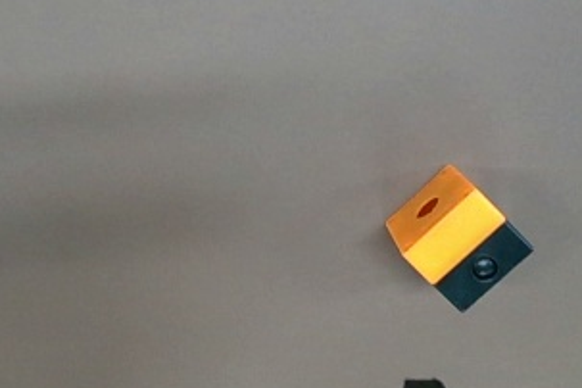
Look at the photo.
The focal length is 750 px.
> narrower than 6.3 cm, the orange-and-black block @ (458,241)? Yes or no?
no
